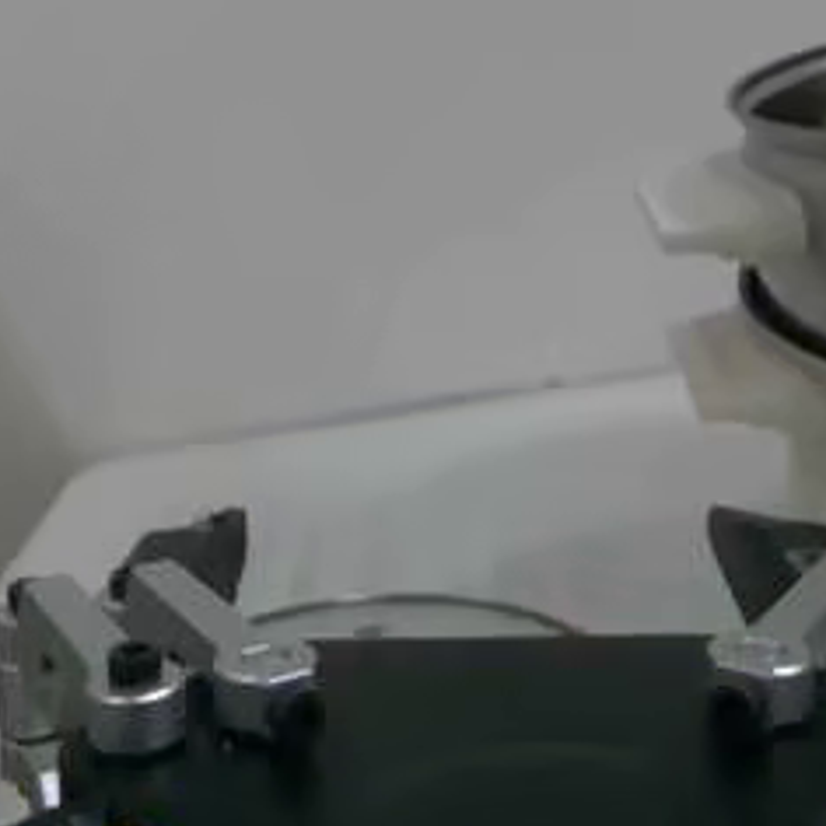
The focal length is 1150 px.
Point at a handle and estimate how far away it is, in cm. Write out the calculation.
Position in the image: (715, 211)
Opposite edges: (654, 227), (793, 193)
Size in pixels = √((793 − 654)² + (227 − 193)²) = 143 px
True size ≈ 4.5 cm
Distance = focal length × true size / size in pixels = 1150 × 4.5 / 143 = 36.2 cm
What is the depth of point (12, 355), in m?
0.756
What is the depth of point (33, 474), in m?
0.779
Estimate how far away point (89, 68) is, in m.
0.703
